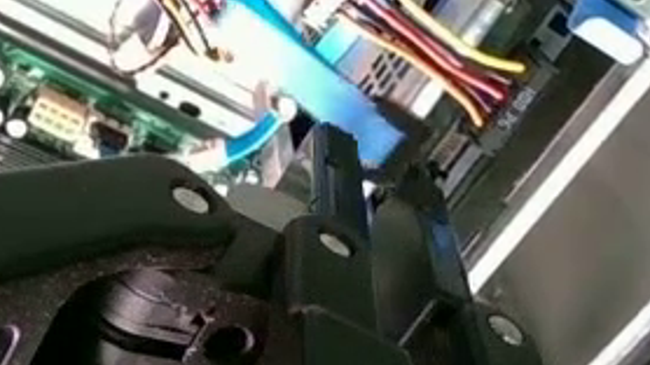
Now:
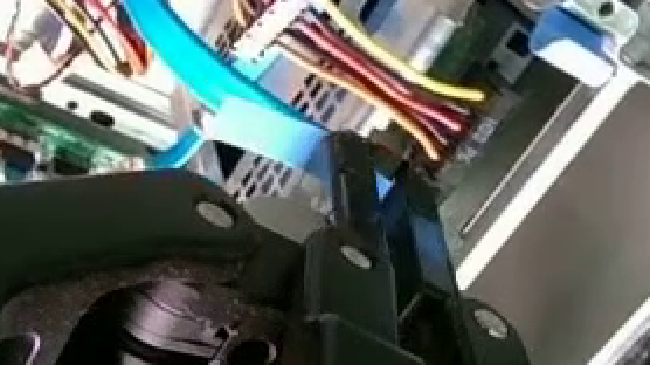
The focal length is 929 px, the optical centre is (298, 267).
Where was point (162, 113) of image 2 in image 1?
[244, 107]
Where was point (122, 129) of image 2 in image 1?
[207, 120]
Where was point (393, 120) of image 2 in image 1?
[445, 90]
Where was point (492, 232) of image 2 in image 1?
[533, 201]
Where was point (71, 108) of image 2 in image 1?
[162, 98]
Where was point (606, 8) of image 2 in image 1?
out of view
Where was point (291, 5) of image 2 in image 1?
out of view
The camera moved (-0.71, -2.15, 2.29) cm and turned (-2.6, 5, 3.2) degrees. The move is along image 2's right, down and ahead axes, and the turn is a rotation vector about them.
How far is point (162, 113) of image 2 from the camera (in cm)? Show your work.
Same point in image 1: (244, 107)
Lens distortion: small
Corrected for the turn = (244, 107) rotated by (2.6, -5, -3.2) degrees = (151, 67)
Shift in y = 67 - 113 = -46 px
Pixels from centre = 67 - 267 = -200 px
Depth = (focal length · move down - pixels from centre · move ahead) / shift = (929 · (-2.15) - (-200) · 2.29) / (-46) = (-1997.35 - (-458)) / (-46) = -1539.35 / (-46) = 33.5 cm
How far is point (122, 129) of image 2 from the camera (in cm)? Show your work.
Same point in image 1: (207, 120)
Lens distortion: small
Corrected for the turn = (207, 120) rotated by (2.6, -5, -3.2) degrees = (114, 82)
Shift in y = 82 - 129 = -47 px
Pixels from centre = 82 - 267 = -185 px
Depth = (focal length · move down - pixels from centre · move ahead) / shift = (929 · (-2.15) - (-185) · 2.29) / (-47) = (-1997.35 - (-423.65)) / (-47) = -1573.7 / (-47) = 33.5 cm
